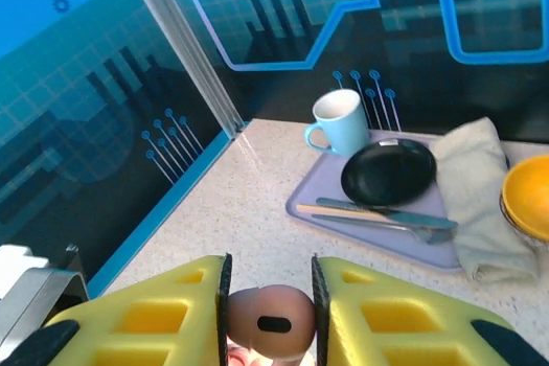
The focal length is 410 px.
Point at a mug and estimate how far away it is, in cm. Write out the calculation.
Pixel: (340, 116)
Opposite edges: (327, 94), (342, 155)
Size in the image = √((342 - 327)² + (155 - 94)²) = 63 px
Physical size ≈ 11.2 cm
Distance = focal length · physical size / size in the image = 410 · 11.2 / 63 = 72.9 cm
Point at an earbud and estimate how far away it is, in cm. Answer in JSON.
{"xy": [272, 317], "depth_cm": 8.7}
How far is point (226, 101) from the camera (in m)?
0.99
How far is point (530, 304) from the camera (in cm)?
44.6
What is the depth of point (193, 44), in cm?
91.0
